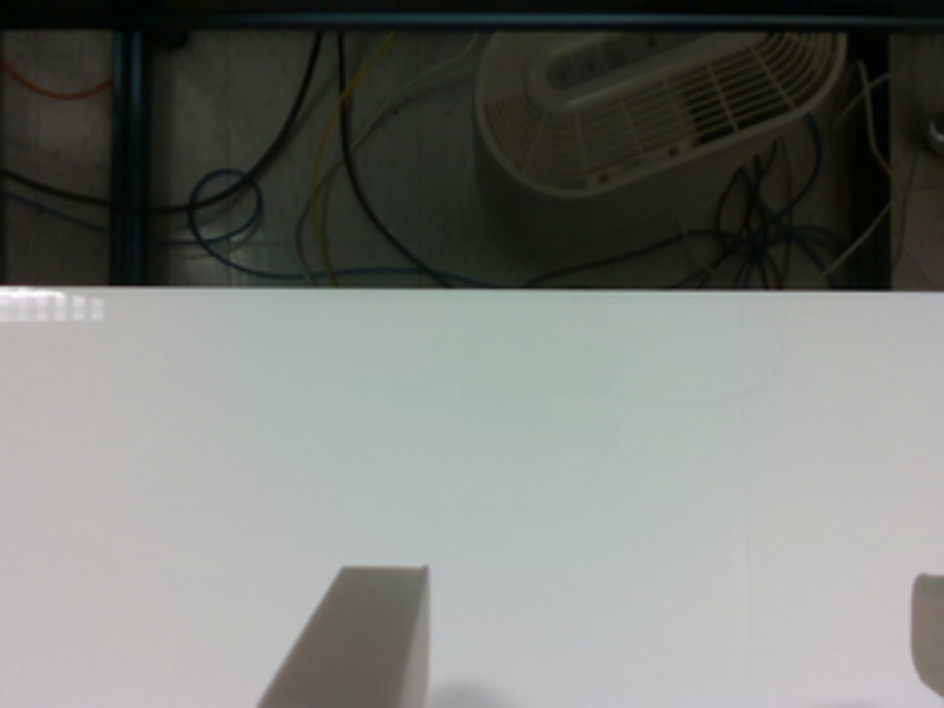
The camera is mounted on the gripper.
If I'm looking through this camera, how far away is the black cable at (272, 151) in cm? 144.1
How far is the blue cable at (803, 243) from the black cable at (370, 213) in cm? 67.2
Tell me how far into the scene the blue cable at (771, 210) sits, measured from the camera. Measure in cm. 140.1
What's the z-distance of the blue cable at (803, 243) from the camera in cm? 139.8
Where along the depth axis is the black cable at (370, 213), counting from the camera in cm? 142.1
